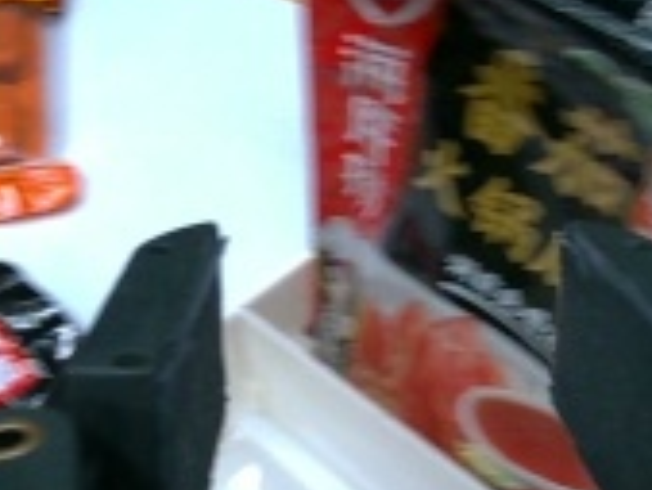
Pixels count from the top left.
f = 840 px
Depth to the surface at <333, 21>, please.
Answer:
0.229 metres.
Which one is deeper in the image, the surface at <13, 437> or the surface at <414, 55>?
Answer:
The surface at <414, 55>.
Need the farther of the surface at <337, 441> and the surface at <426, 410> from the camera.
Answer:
The surface at <337, 441>.
